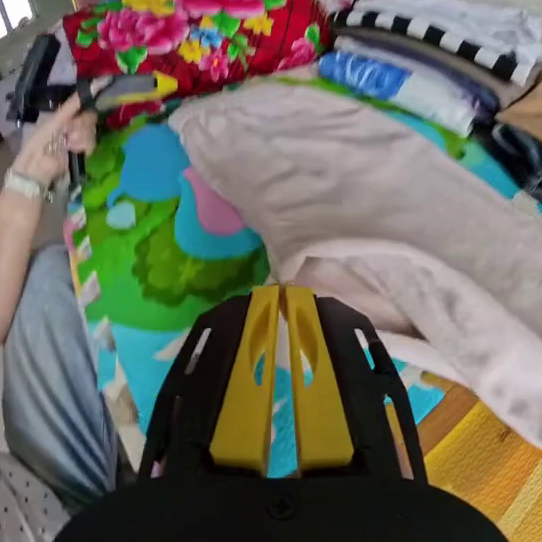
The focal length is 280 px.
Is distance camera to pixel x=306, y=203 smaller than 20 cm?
No.
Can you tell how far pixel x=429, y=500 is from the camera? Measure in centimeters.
3.9 cm.
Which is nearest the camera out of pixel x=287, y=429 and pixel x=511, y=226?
Pixel x=287, y=429.
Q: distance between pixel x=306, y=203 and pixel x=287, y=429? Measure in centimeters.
26.7 cm.
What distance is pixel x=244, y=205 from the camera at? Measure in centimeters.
37.4 cm.
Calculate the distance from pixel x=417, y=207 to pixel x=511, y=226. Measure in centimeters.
15.2 cm.
